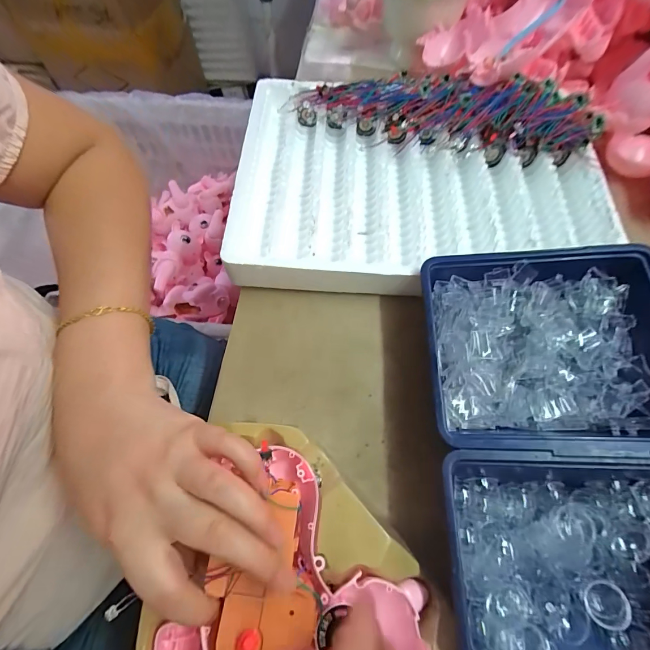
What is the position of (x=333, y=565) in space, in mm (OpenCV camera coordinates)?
(5, 139, 201)

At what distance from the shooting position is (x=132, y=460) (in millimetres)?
181

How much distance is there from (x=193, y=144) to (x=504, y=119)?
917mm

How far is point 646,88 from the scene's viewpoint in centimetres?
30.9

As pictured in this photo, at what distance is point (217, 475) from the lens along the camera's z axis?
6.59 inches

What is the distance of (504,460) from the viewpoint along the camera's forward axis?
21.1cm

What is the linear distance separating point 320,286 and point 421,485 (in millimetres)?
181

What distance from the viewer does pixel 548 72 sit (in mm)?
338

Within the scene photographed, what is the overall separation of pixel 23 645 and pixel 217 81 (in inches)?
73.50

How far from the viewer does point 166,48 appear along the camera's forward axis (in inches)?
44.24

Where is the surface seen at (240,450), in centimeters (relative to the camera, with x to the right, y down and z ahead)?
(-4.4, 6.6, 18.3)

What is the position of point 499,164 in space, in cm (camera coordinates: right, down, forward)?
(18.5, -17.0, 36.6)

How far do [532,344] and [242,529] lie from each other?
235 millimetres

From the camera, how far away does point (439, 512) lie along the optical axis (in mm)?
255

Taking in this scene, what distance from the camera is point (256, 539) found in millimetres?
163

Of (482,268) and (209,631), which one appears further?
(482,268)

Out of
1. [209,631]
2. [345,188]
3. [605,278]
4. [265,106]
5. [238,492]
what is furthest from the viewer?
[265,106]

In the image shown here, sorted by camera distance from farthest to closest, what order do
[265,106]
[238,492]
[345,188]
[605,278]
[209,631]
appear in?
[265,106] > [345,188] > [605,278] > [209,631] > [238,492]

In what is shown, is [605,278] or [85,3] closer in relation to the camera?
[605,278]

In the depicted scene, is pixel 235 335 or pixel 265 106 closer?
pixel 235 335

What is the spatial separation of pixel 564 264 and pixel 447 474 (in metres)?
0.18

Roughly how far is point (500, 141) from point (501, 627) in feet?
1.29

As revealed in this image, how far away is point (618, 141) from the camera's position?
0.37 meters
